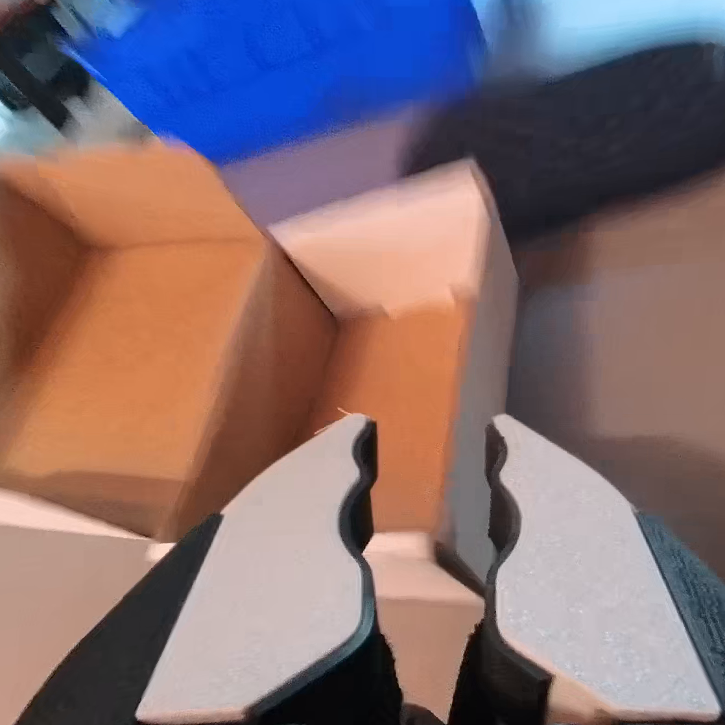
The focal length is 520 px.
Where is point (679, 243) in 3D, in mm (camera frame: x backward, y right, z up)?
(-227, 141, 50)

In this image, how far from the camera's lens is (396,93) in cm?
39.5

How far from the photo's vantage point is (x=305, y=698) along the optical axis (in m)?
0.06

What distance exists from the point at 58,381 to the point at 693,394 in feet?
0.86

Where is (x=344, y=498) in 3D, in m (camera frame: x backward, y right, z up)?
(-0.095, -0.003, -0.026)

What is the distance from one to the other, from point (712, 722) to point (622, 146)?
0.856 ft

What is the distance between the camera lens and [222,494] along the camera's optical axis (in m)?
0.21

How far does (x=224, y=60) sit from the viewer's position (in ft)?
1.37

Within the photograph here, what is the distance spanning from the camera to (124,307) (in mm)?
267

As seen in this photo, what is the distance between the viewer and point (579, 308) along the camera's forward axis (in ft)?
0.76

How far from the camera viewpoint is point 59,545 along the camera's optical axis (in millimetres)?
300

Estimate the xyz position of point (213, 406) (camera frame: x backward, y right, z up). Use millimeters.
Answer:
(-213, -56, -20)

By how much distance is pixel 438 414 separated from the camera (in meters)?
0.23

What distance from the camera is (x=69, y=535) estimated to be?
30.1 centimetres
